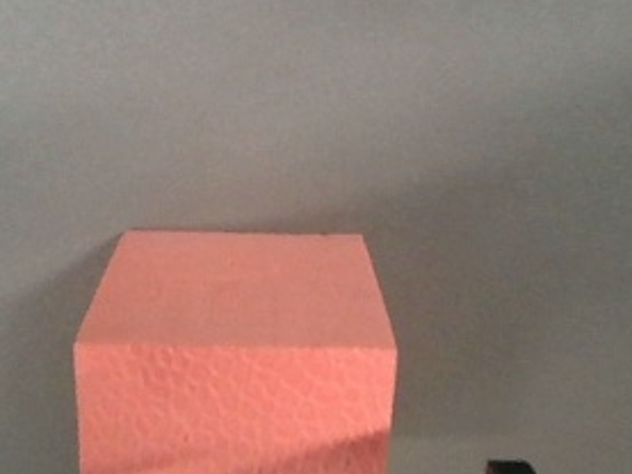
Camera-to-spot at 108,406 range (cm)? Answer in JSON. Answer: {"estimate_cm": 16.6}
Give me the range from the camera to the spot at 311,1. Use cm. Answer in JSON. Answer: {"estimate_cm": 20.3}
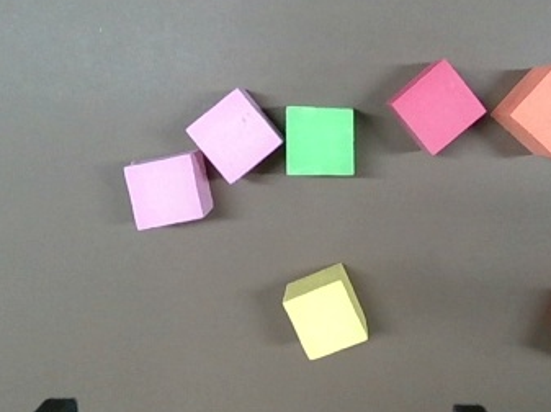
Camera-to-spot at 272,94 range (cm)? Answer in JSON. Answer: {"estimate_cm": 61.3}
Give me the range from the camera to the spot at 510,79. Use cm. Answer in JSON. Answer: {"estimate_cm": 59.5}
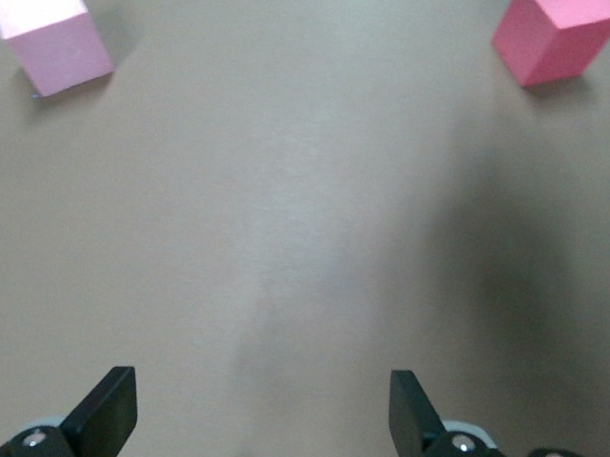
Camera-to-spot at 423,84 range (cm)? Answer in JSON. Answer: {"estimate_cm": 37.2}
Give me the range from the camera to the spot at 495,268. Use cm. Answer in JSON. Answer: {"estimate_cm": 29.9}
